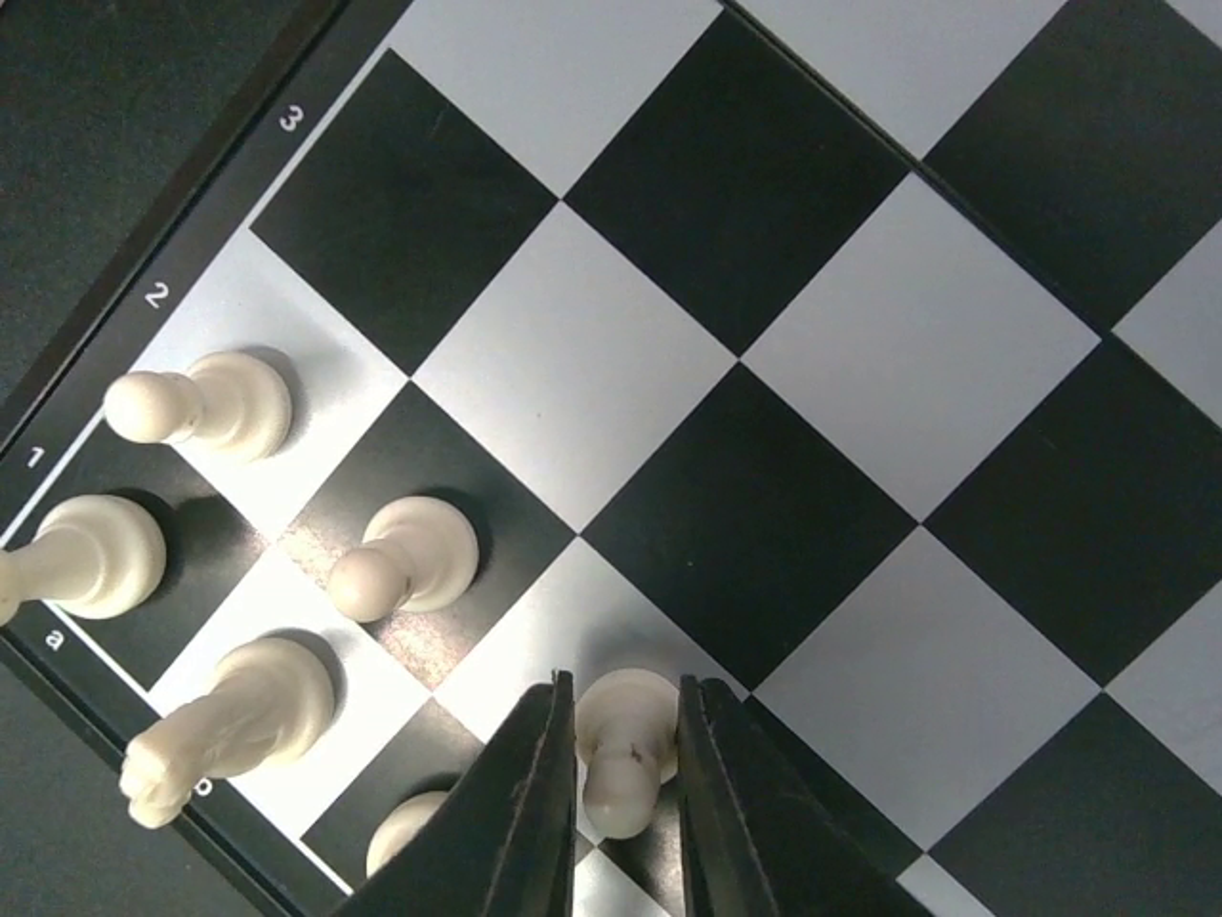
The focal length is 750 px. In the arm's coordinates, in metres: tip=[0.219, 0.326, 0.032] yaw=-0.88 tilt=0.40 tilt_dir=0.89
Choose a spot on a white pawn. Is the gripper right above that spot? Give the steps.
White pawn: at (625, 715)
Spot straight below the gripper: (625, 720)
Error right in the picture ≈ 0.000 m
Error up in the picture ≈ 0.001 m
Picture right, in the arm's axes = (cos(yaw), sin(yaw)) = (cos(-0.88), sin(-0.88)) = (0.637, -0.771)
Picture up, in the arm's axes = (-sin(yaw), cos(yaw)) = (0.771, 0.637)
Move = error right × picture right + error up × picture up = 0.000 × (0.637, -0.771) + 0.001 × (0.771, 0.637) = (0.001, 0.001) m
Target = tip + move = (0.219, 0.326) + (0.001, 0.001) = (0.220, 0.327) m
Length of the move = √(0.001² + 0.001²) = 0.001 m
Lined up (within 0.02 m)? 0.001 < 0.02, so yes
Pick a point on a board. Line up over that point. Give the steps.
Board: at (791, 333)
Spot straight below the gripper: (625, 720)
Error right in the picture ≈ 0.021 m
Error up in the picture ≈ 0.049 m
Picture right, in the arm's axes = (cos(yaw), sin(yaw)) = (cos(-0.88), sin(-0.88)) = (0.637, -0.771)
Picture up, in the arm's axes = (-sin(yaw), cos(yaw)) = (0.771, 0.637)
Move = error right × picture right + error up × picture up = 0.021 × (0.637, -0.771) + 0.049 × (0.771, 0.637) = (0.051, 0.015) m
Target = tip + move = (0.219, 0.326) + (0.051, 0.015) = (0.270, 0.341) m
Length of the move = √(0.051² + 0.015²) = 0.053 m
Lined up to begin with (within 0.02 m)? 0.053 ≥ 0.02, so no
